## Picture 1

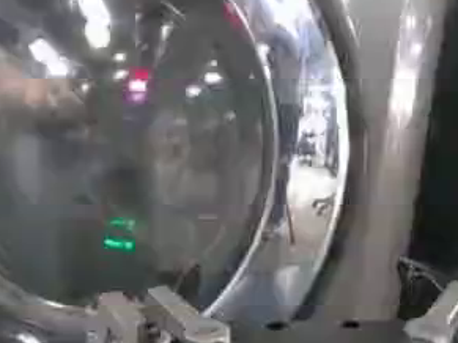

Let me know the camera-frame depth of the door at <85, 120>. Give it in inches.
approximately 22.4 inches
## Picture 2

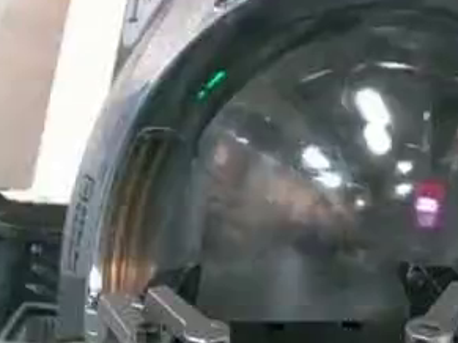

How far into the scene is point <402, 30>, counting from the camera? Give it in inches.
approximately 14.0 inches
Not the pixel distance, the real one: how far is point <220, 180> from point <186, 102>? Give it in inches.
approximately 3.0 inches
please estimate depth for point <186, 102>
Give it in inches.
approximately 18.0 inches
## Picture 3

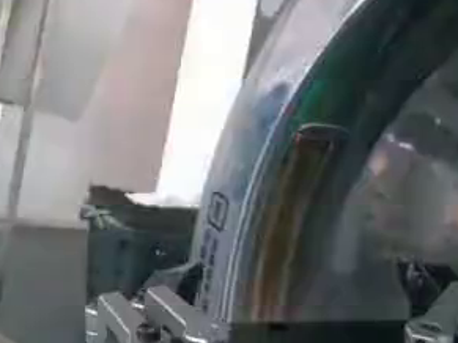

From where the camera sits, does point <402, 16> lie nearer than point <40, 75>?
yes
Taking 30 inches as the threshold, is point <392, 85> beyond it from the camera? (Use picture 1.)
no
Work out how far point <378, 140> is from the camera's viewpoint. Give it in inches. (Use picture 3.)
approximately 12.4 inches
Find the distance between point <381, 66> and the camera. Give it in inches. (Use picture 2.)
approximately 14.8 inches
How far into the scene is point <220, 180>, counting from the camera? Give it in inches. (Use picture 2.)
approximately 18.7 inches
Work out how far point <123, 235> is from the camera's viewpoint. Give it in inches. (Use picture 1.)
approximately 22.5 inches
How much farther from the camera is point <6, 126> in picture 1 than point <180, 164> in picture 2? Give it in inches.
4.1 inches
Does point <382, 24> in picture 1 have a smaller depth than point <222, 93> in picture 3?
yes
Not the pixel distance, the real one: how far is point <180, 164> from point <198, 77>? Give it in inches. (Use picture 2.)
approximately 3.3 inches
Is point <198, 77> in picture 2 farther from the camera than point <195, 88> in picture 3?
no
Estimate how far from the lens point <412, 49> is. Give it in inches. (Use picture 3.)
approximately 11.2 inches
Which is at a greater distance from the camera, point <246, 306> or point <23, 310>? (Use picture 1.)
point <23, 310>
